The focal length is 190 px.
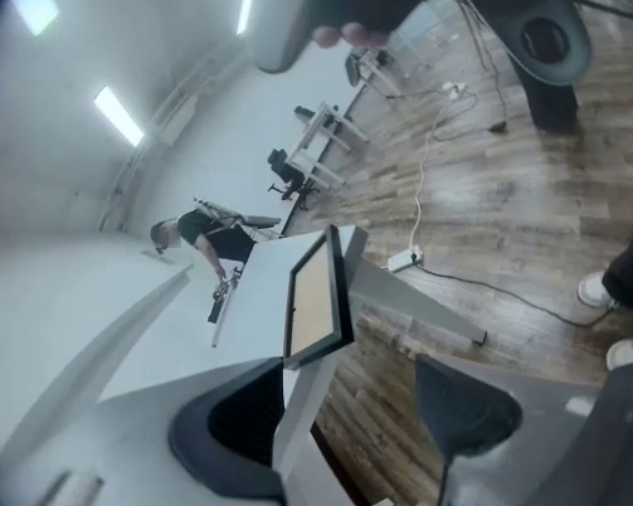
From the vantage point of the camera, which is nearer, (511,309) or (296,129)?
(511,309)

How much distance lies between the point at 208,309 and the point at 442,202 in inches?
95.61

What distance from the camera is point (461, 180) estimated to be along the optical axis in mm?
897

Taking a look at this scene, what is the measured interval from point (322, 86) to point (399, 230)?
490.5 cm

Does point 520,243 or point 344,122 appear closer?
point 520,243

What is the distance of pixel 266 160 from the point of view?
3684 mm

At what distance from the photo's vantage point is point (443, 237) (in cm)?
86.7

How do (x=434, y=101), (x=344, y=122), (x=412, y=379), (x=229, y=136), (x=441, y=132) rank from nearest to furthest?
(x=412, y=379)
(x=441, y=132)
(x=434, y=101)
(x=344, y=122)
(x=229, y=136)

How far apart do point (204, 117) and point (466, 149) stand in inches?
168.97

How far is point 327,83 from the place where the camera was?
3965 mm

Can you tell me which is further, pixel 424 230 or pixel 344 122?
pixel 344 122

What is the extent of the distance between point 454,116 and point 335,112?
4.746 feet

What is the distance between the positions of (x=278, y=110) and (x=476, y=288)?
4.68m

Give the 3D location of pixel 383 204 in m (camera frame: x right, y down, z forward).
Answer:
(0.535, -0.403, 1.459)

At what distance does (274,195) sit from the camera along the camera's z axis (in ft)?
12.59

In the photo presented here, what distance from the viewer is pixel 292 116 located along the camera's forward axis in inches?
148.20

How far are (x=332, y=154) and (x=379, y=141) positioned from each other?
1641 mm

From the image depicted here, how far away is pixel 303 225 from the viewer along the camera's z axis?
2949 mm

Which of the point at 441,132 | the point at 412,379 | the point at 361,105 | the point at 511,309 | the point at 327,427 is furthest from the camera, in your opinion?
the point at 361,105

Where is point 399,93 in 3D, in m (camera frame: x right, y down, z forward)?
(1.070, -2.280, 2.062)

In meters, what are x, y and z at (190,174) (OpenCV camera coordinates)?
(-2.339, -1.428, 3.149)

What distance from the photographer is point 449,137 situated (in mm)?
1098

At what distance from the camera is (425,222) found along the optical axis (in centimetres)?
101.4
